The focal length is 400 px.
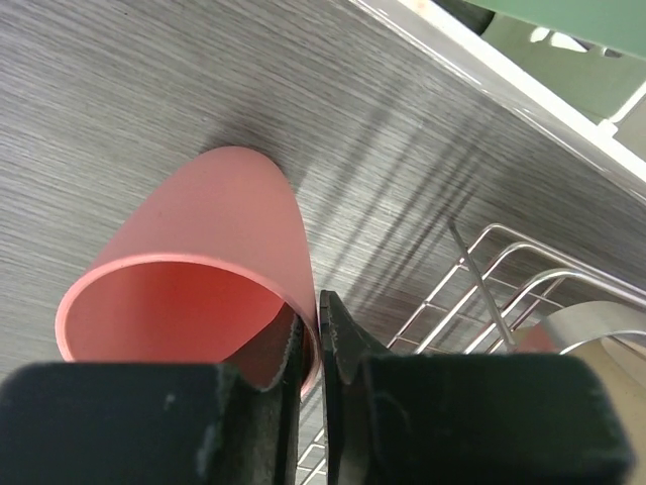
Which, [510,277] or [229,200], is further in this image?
[510,277]

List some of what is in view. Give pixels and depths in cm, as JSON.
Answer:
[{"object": "smooth pink cup", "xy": [203, 231], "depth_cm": 10.6}]

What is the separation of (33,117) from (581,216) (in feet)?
0.958

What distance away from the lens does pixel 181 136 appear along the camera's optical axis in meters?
0.189

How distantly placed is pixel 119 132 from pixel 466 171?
0.174 m

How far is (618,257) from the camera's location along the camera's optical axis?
0.819 ft

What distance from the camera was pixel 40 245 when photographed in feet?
0.704

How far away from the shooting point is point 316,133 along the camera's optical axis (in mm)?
193

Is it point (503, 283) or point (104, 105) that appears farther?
point (503, 283)

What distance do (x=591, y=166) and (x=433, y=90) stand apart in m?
0.102

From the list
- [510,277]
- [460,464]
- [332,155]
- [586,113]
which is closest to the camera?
[460,464]

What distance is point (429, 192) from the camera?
0.705 feet

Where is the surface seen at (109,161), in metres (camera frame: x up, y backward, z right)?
(0.041, -0.193, -0.105)

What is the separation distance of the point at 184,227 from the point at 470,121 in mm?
152

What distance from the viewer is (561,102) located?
0.105 m

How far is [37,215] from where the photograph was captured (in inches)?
8.07

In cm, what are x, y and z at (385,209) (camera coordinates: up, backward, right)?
(1.9, -21.9, 3.4)

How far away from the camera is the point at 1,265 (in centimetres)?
21.9
